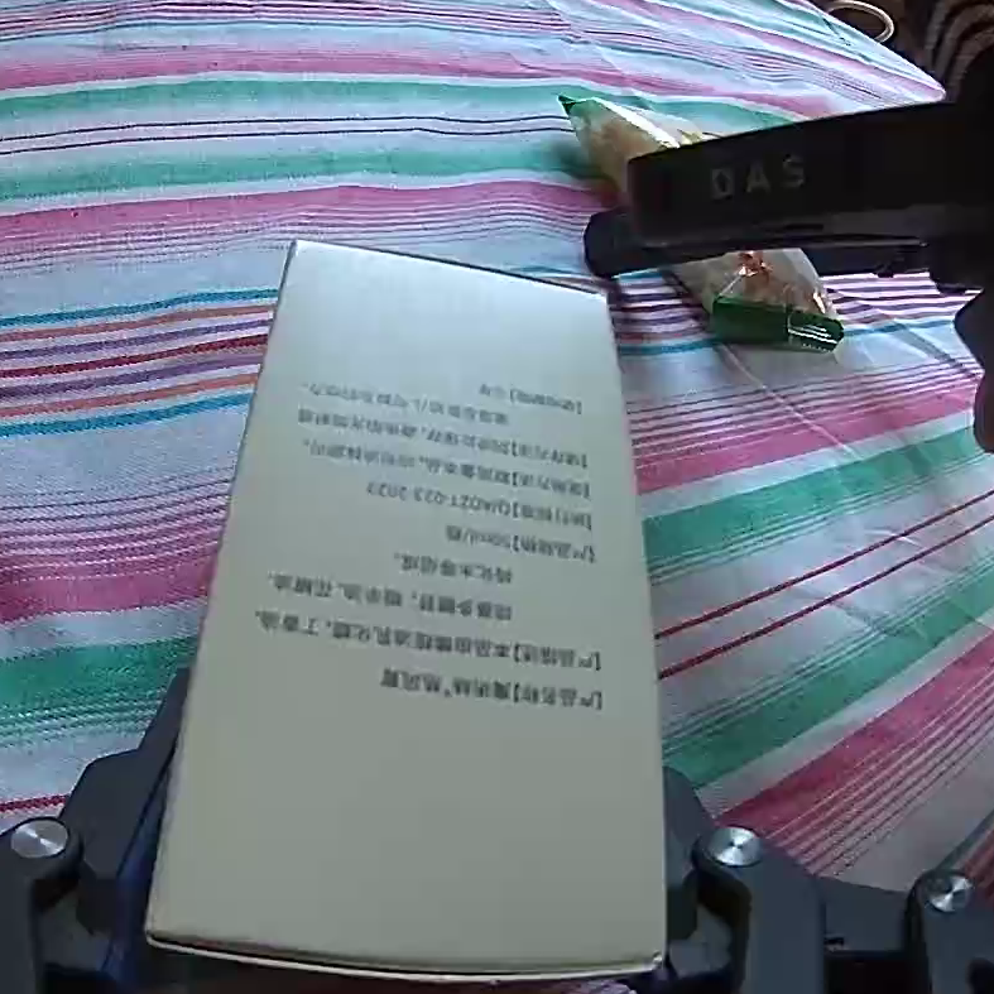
(1) open gripper how much for the box located at (416, 760), in meters? No need to be exact. Reply in plain English.
Solution: Something like 0.05 metres.
(2) Distance of the box located at (416, 760) from the lens, in meters? No need to be exact. Reply in plain English.
Solution: About 0.08 metres.
